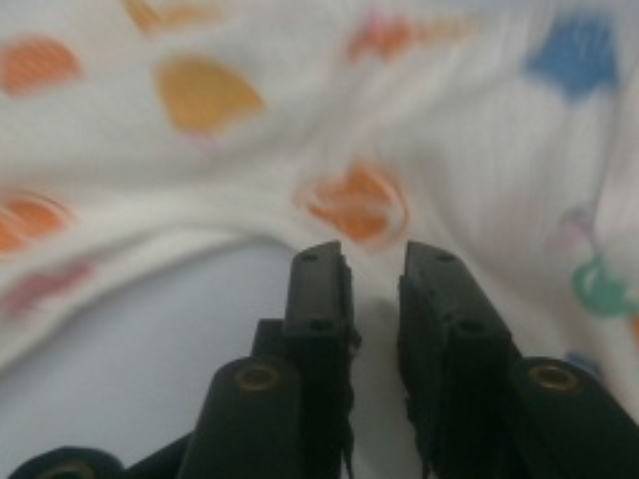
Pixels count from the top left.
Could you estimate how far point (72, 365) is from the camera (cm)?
13.7cm.
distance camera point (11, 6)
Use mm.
197mm.
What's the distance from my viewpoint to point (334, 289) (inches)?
3.6in.
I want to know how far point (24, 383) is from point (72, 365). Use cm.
1.2cm.
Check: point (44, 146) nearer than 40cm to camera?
Yep.
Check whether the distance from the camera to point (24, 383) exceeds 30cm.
Nope.
